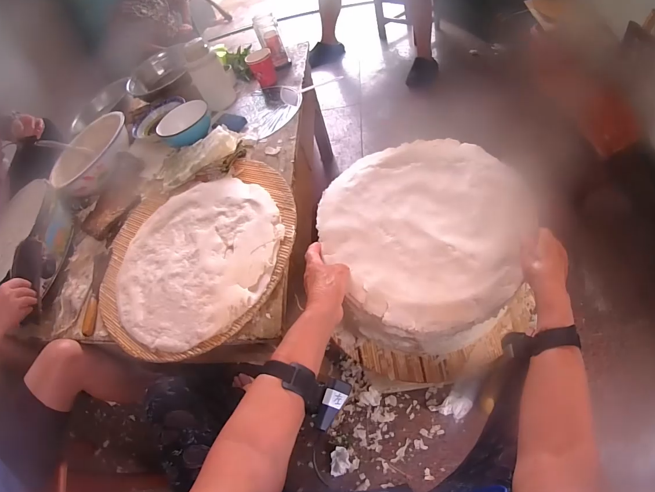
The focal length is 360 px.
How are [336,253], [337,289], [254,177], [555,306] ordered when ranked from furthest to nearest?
1. [254,177]
2. [336,253]
3. [337,289]
4. [555,306]

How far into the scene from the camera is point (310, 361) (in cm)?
40.8

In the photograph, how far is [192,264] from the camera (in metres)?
0.567

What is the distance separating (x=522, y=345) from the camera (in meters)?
0.378

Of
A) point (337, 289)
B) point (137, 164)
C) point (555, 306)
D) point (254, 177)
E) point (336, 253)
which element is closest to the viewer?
point (555, 306)

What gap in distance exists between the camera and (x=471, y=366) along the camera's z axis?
0.574 metres

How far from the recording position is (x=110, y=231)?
699 mm

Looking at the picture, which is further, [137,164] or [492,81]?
[492,81]

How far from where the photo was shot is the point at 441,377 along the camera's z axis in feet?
1.890

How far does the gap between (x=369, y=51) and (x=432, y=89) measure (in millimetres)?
536

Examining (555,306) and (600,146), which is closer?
(555,306)

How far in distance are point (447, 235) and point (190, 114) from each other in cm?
61.3

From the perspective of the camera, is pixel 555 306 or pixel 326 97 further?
pixel 326 97

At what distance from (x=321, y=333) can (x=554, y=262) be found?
320 millimetres

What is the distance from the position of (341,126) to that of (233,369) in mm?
1185

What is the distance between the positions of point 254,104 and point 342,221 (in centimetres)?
44.4

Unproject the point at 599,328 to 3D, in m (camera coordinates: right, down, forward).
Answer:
(0.753, 0.238, 0.756)

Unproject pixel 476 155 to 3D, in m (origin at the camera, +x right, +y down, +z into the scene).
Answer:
(0.274, -0.167, 0.600)

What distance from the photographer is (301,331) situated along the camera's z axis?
0.428 meters

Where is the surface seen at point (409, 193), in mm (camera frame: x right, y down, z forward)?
(137, -88, 583)

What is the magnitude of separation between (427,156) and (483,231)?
0.589 feet

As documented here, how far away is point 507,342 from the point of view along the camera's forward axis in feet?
1.337

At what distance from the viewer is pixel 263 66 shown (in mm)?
821
